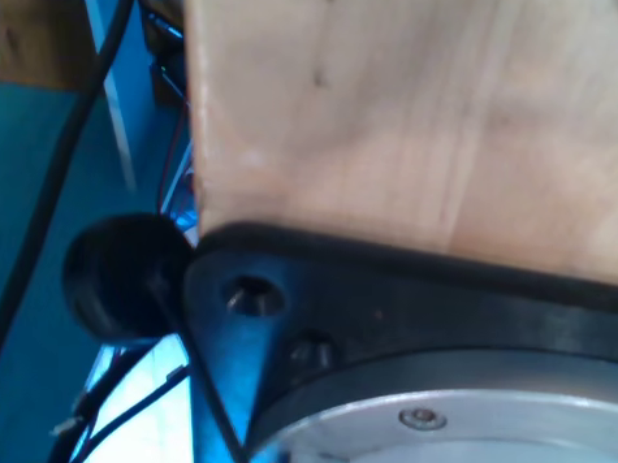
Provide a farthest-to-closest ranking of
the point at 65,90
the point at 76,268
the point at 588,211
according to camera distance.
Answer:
the point at 65,90
the point at 76,268
the point at 588,211

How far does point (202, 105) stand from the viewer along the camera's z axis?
0.364ft

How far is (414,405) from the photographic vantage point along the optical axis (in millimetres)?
140

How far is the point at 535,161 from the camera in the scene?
108 millimetres

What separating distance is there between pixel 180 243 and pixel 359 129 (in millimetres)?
48

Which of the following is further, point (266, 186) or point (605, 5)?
point (266, 186)

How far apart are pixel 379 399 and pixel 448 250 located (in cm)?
3.3

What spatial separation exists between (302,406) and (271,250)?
38 millimetres

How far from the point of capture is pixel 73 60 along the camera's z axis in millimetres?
909

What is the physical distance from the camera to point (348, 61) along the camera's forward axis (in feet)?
0.33

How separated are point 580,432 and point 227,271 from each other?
0.223 feet

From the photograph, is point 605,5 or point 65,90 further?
point 65,90

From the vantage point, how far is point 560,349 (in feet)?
0.43

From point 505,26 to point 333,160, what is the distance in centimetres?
3.1

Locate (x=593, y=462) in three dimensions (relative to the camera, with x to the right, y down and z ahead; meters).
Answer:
(0.050, 0.040, 0.137)

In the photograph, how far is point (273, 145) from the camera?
0.374 feet

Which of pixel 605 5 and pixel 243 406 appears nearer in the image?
pixel 605 5

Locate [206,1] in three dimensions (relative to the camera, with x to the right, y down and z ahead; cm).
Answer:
(-1.3, -2.8, 9.9)

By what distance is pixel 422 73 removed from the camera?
101 millimetres

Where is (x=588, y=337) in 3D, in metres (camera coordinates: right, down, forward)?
(0.045, 0.017, 0.126)

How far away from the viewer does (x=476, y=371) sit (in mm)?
133

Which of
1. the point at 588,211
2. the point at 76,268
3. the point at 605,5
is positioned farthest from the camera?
the point at 76,268

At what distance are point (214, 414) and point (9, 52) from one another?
879 millimetres
